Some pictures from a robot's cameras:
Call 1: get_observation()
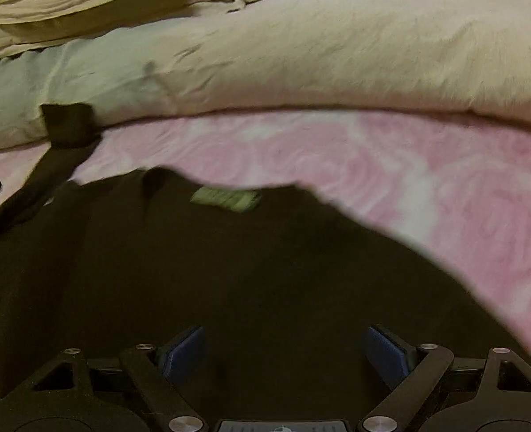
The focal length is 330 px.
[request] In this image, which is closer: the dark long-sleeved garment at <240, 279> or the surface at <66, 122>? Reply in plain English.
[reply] Between the surface at <66, 122> and the dark long-sleeved garment at <240, 279>, the nearer to the camera turns out to be the dark long-sleeved garment at <240, 279>.
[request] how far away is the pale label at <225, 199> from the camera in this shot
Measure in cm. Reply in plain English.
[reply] The camera sees the pale label at <225, 199> at a depth of 28 cm.
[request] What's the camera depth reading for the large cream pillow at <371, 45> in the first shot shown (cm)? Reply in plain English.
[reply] From the lens, the large cream pillow at <371, 45> in the first shot shown is about 29 cm away.
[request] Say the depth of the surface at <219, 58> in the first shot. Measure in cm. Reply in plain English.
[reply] From the lens, the surface at <219, 58> in the first shot is about 35 cm away.
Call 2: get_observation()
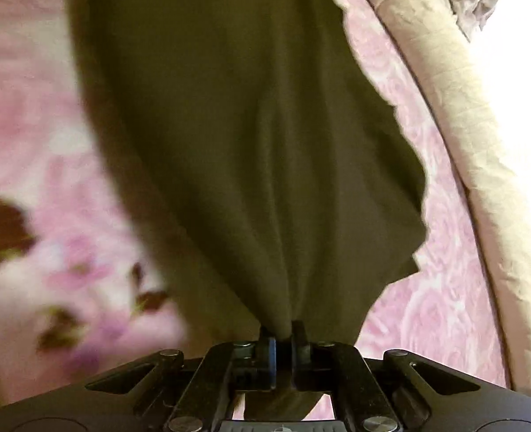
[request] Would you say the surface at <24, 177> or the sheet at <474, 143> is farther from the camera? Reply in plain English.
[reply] In terms of distance to the camera, between the surface at <24, 177> and the sheet at <474, 143> the larger belongs to the sheet at <474, 143>.
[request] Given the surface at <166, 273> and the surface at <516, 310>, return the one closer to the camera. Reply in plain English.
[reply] Of the surface at <166, 273> and the surface at <516, 310>, the shallower in depth is the surface at <166, 273>.
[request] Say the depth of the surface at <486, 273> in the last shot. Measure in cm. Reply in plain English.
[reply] The surface at <486, 273> in the last shot lies at roughly 50 cm from the camera.
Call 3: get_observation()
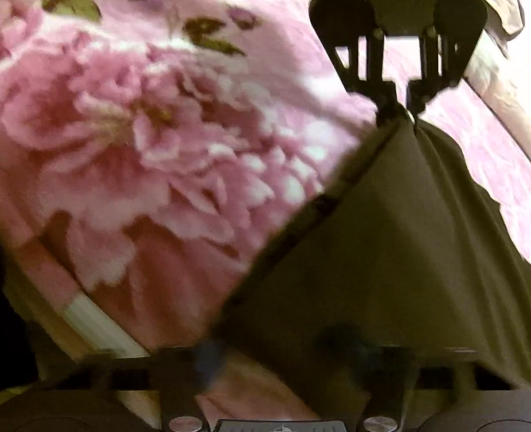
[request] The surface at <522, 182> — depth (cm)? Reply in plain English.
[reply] The distance from the camera to the surface at <522, 182> is 43 cm.
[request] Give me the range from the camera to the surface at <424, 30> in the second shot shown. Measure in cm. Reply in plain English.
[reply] The surface at <424, 30> in the second shot shown has a depth from the camera of 44 cm.
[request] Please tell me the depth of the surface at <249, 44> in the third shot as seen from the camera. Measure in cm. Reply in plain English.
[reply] From the lens, the surface at <249, 44> in the third shot is about 29 cm away.
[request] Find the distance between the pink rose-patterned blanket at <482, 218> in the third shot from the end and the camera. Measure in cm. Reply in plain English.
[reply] The distance from the camera to the pink rose-patterned blanket at <482, 218> in the third shot from the end is 22 cm.
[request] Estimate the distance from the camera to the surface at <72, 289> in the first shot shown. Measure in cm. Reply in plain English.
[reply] The distance between the camera and the surface at <72, 289> in the first shot shown comes out to 25 cm.
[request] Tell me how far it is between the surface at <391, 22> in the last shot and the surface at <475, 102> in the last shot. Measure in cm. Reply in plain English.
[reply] Taking depth into account, the surface at <391, 22> in the last shot and the surface at <475, 102> in the last shot are 38 cm apart.
